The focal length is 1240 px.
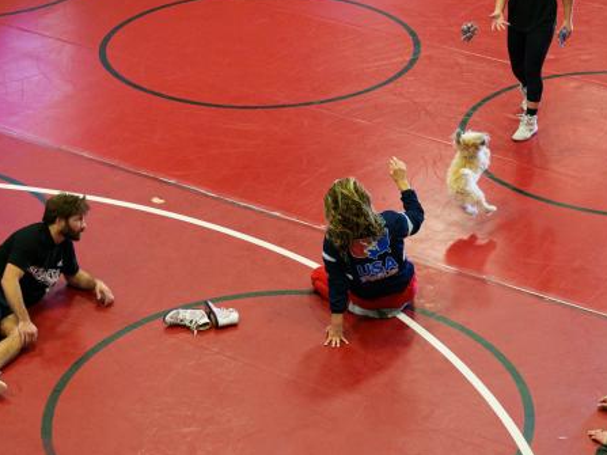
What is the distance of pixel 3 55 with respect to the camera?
35.4ft

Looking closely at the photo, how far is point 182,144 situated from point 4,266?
95.2 inches

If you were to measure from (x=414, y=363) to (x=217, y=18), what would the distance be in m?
5.47

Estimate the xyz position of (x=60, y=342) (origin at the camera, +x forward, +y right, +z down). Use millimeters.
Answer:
(7118, -1387, 661)

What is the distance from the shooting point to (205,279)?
25.1 ft

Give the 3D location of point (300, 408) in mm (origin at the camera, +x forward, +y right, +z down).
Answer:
(6564, -14, 962)

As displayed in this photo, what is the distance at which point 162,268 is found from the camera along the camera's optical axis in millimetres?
7759

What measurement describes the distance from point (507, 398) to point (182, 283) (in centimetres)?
218

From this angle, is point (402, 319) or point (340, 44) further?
point (340, 44)

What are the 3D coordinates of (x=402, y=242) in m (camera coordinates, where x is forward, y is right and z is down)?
(7.06, 0.57, 0.09)

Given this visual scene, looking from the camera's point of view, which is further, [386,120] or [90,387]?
[386,120]

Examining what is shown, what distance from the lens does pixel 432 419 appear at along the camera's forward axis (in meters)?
6.44

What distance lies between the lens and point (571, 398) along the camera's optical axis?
6.57 meters

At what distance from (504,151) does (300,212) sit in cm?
179

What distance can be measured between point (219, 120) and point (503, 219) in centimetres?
253

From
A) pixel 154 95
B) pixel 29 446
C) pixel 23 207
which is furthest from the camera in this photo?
pixel 154 95

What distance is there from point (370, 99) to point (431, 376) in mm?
3673

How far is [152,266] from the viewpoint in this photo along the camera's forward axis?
778 centimetres

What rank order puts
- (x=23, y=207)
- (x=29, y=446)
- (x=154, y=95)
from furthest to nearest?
(x=154, y=95), (x=23, y=207), (x=29, y=446)

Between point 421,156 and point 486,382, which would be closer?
point 486,382

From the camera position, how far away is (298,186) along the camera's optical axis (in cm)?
869

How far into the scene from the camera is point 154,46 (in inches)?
430

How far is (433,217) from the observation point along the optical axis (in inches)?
330
